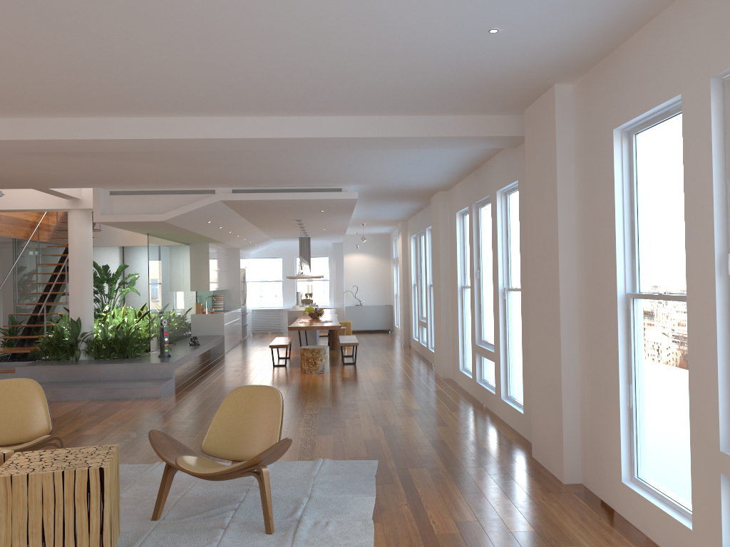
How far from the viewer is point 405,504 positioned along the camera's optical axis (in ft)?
13.4

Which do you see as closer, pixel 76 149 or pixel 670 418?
pixel 670 418

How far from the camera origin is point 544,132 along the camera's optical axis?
467 cm

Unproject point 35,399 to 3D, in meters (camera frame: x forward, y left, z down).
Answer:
(4.89, 2.55, 0.98)

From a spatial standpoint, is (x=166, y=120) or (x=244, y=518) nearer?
(x=244, y=518)

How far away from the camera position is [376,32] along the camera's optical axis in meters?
3.43

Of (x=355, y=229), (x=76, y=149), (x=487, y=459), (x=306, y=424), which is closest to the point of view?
(x=487, y=459)

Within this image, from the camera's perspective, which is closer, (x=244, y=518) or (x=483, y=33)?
(x=483, y=33)

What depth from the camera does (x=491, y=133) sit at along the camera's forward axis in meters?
5.25

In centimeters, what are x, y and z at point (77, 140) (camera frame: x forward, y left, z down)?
(510, 232, -107)

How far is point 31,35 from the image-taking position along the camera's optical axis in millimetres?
3374

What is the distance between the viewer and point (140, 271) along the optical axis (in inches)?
534

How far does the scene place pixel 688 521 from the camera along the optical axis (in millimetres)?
3178

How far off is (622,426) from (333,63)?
282 cm

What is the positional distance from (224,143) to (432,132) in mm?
1745

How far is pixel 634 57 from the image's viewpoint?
3.54 metres

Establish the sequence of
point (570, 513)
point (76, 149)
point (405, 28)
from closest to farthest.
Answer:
point (405, 28) → point (570, 513) → point (76, 149)

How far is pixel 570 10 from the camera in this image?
3.20 m

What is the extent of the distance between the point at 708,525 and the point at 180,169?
19.3 feet

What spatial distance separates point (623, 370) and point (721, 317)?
1.04 meters

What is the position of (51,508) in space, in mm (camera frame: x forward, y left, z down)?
(3176, 1574, 1180)

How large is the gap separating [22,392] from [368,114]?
137 inches

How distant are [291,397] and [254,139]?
12.3 ft
